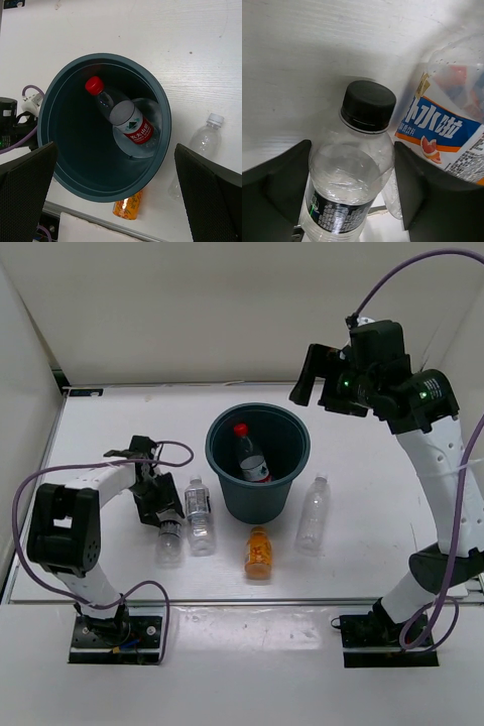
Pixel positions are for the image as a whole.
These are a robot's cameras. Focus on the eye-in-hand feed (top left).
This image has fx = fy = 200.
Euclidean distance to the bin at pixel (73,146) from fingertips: 269 millimeters
